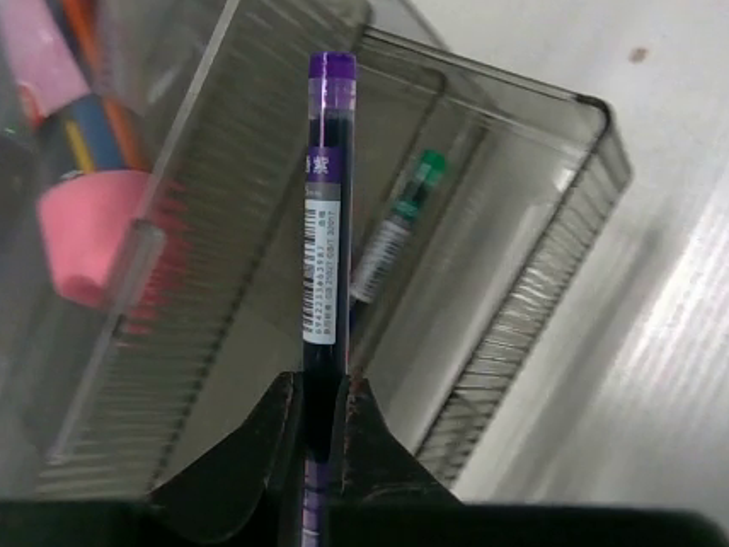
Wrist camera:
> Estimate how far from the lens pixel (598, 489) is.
The distance between the lens and pixel (598, 489) is 255 millimeters.
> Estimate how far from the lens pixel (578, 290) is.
The distance between the lens and pixel (578, 290) is 271 millimeters.
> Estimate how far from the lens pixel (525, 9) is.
The distance between the lens and pixel (525, 9) is 302 millimeters.
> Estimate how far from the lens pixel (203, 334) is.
The distance between the lens and pixel (203, 334) is 209 millimeters.
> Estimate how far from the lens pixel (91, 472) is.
The distance between the lens and pixel (91, 472) is 196 millimeters.
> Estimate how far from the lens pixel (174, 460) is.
The distance between the lens and pixel (174, 460) is 223 millimeters.
